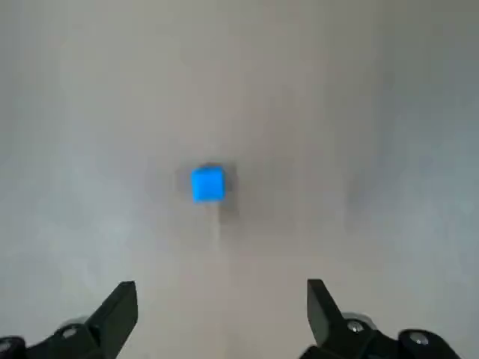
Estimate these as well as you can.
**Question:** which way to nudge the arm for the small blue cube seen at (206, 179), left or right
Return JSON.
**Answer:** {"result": "left"}

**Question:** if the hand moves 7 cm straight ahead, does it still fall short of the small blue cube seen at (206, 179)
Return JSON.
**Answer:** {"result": false}

